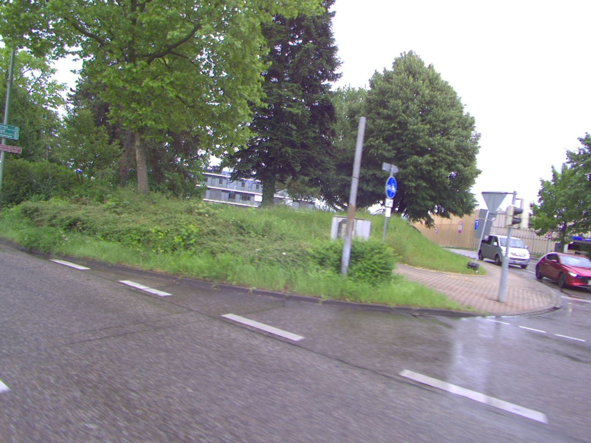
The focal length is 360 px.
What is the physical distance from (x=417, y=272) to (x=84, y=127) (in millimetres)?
14287

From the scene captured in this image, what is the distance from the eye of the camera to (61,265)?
328 inches

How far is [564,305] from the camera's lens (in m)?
11.4

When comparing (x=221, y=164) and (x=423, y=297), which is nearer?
(x=423, y=297)

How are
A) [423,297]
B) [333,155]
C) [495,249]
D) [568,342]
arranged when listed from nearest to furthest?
[568,342], [423,297], [495,249], [333,155]

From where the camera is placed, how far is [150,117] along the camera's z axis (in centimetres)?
1213

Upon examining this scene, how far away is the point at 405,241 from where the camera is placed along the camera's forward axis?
15823 millimetres

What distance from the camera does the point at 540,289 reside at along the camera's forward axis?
13279mm

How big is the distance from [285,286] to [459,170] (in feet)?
72.9

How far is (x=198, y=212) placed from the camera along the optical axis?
10998mm

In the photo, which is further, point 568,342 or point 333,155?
point 333,155

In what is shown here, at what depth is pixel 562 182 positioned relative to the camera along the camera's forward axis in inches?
1509

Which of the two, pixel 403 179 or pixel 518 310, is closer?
pixel 518 310

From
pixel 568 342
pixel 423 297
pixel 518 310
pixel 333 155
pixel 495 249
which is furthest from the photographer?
pixel 333 155

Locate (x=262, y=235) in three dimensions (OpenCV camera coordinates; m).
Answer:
(-0.94, 0.39, 10.67)

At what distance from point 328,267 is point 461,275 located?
26.0ft

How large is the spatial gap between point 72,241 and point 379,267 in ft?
26.1

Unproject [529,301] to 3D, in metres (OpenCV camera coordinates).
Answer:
(7.36, 2.42, 11.08)

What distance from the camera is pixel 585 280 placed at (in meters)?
14.5

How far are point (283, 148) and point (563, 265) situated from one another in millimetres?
16091

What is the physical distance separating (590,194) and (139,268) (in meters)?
44.7

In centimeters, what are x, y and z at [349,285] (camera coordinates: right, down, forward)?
(121, 138, 811)

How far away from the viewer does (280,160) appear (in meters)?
24.5
